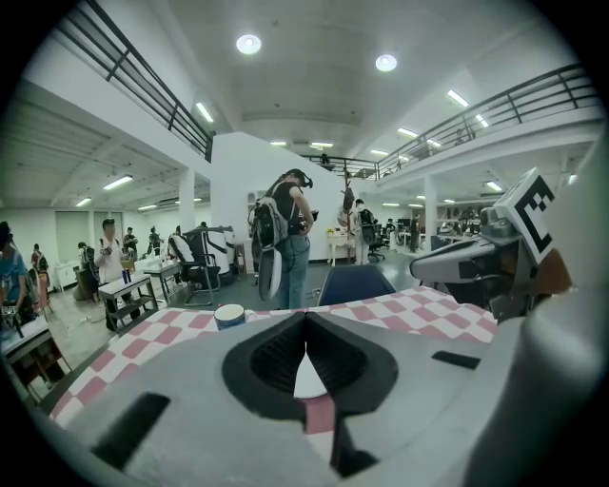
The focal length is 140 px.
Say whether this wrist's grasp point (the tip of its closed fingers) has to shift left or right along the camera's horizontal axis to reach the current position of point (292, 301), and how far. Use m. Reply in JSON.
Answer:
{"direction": "left", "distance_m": 0.122}

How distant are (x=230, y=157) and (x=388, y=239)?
5533mm

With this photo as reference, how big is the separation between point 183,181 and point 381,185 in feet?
19.80

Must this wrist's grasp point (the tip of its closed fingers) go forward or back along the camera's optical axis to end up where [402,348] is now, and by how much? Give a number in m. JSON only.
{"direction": "back", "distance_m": 0.059}

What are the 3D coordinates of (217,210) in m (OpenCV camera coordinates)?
(-2.142, -0.793, 3.179)

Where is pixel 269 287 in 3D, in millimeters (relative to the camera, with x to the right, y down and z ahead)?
(-282, 363, 1116)

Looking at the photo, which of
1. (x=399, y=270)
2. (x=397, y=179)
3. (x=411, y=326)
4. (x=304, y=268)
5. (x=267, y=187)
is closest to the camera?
(x=411, y=326)

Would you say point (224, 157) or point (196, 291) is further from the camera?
point (224, 157)

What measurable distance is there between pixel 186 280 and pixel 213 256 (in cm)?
63.1

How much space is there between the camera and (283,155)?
10.778ft

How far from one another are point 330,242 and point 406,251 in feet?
9.41

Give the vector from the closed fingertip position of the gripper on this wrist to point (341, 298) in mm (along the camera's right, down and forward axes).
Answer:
(164, 208, 533)

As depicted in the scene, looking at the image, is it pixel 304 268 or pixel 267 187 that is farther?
pixel 267 187

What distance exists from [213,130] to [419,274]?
5.43 meters

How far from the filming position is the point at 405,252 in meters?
4.25

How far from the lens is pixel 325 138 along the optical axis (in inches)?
187.12

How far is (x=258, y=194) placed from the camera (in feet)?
10.69

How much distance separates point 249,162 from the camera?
316.6 centimetres

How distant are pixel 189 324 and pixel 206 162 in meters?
4.00

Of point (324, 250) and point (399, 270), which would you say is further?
point (324, 250)

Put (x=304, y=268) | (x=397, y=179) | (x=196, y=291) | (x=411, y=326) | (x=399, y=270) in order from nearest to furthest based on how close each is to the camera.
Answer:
(x=411, y=326), (x=304, y=268), (x=196, y=291), (x=399, y=270), (x=397, y=179)

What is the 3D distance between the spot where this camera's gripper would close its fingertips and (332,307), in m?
0.43

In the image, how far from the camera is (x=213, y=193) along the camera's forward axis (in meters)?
3.14

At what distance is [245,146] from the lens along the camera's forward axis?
312.0cm

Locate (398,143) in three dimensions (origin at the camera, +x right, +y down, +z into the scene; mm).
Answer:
(3626, -3877, 4328)

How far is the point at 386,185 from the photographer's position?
15.086ft

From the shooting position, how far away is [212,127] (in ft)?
10.94
